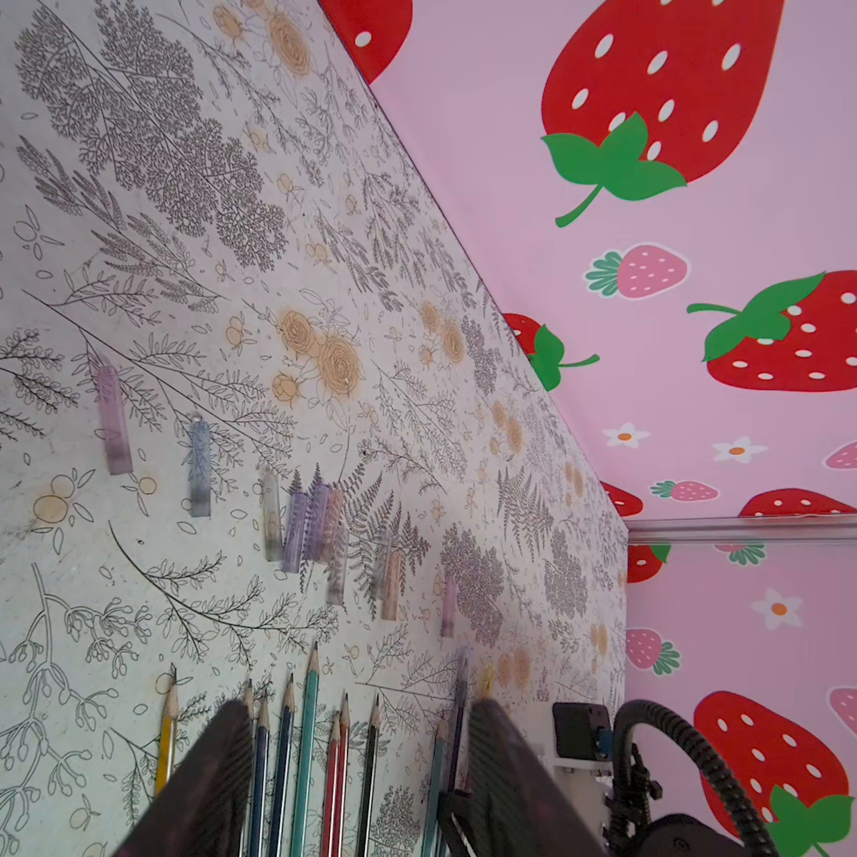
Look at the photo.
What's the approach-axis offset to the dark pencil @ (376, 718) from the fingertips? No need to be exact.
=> approximately 6 in
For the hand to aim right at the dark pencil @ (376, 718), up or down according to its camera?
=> down
